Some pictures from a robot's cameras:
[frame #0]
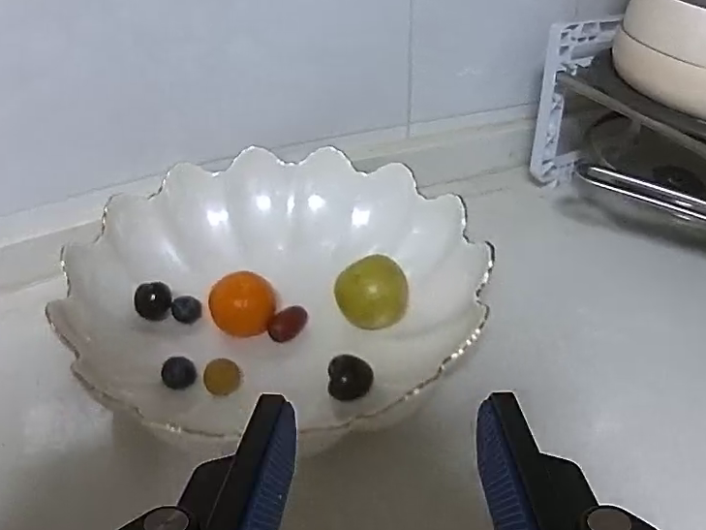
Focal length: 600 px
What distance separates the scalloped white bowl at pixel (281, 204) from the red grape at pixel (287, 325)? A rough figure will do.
123 mm
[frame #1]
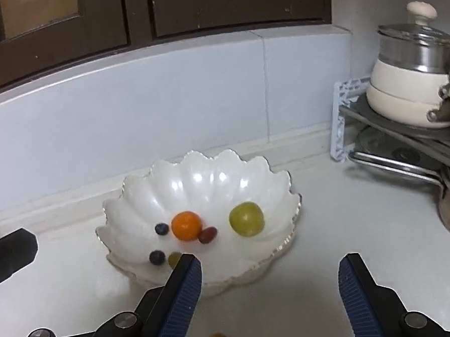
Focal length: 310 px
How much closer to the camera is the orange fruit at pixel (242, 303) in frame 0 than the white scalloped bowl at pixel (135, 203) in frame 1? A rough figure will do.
79 mm
